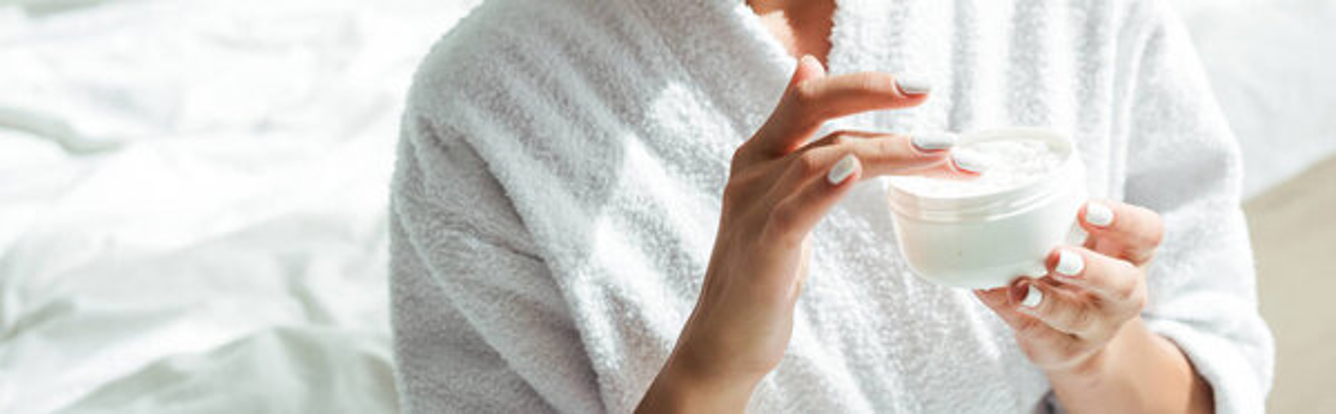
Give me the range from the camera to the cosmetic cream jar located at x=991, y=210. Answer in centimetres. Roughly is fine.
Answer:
82 centimetres.
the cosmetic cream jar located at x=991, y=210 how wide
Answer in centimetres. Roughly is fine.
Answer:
8 centimetres.
